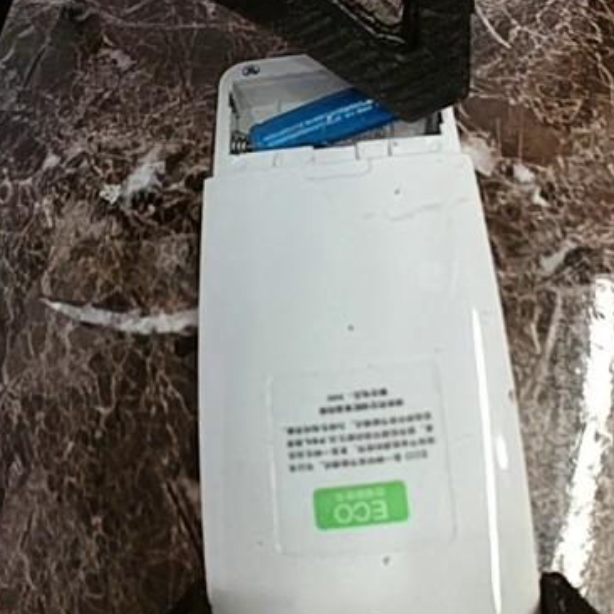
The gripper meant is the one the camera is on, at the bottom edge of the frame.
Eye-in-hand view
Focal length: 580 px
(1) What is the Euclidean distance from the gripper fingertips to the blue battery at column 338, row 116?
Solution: 95 mm
